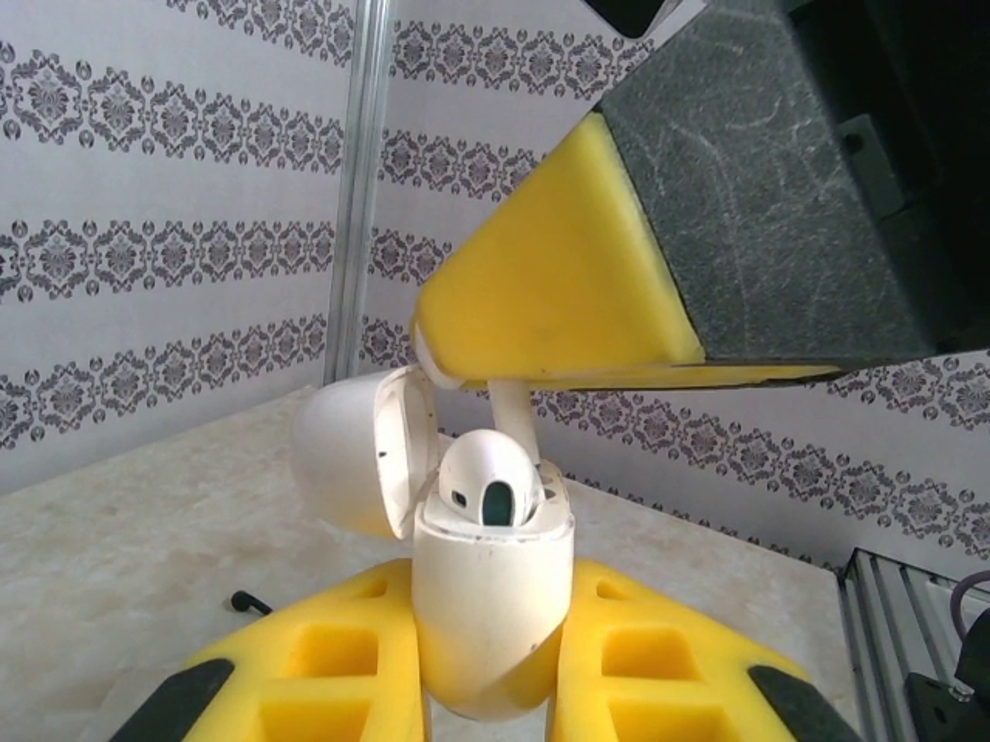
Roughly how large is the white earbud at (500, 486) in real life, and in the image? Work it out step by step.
Real size: about 1.3 cm
Edges: (447, 451), (534, 509)
Apparent size = sqrt((534 - 447)^2 + (509 - 451)^2) = 105 px
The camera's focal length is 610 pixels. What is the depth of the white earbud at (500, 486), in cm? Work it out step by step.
Distance from the camera = focal length * real size / apparent size = 610 * 1.3 / 105 = 7.6 cm
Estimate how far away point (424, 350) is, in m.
0.094
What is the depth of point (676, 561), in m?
0.613
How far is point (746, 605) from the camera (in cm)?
56.3
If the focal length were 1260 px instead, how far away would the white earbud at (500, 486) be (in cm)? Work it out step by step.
Distance from the camera = focal length * real size / apparent size = 1260 * 1.3 / 105 = 15.6 cm
